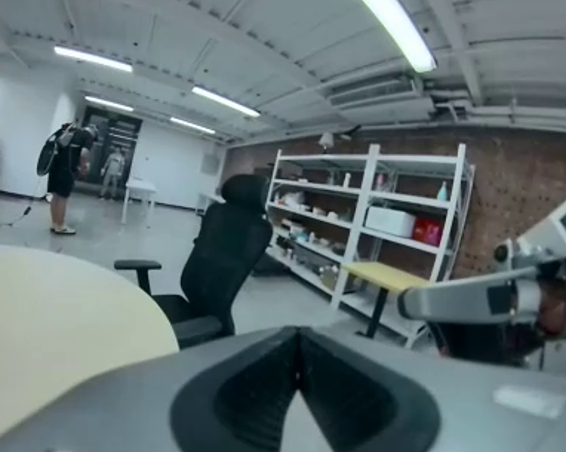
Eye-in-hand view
Measure the surface at [212, 119] to the surface at [316, 157], straight line. I need it in m. Reply in plain English.
The 3D distance between the surface at [212, 119] and the surface at [316, 157] comes to 3.28 m.
Say which is nearer to the lens: the surface at [316, 157] or the surface at [105, 334]. Reply in plain English.
Of the surface at [316, 157] and the surface at [105, 334], the one in front from the camera's view is the surface at [105, 334].
Give the depth of the surface at [310, 191] relative to the camera. I need it in m. Reply in plain English.
The depth of the surface at [310, 191] is 3.67 m.
Pick the farther one: the surface at [212, 119] or the surface at [368, 33]. Reply in plain English.
Of the pair the surface at [212, 119] and the surface at [368, 33], the one farther out is the surface at [212, 119].
depth of the surface at [246, 168]
I need it in m. Reply in plain English.
The range from the camera to the surface at [246, 168] is 5.31 m.
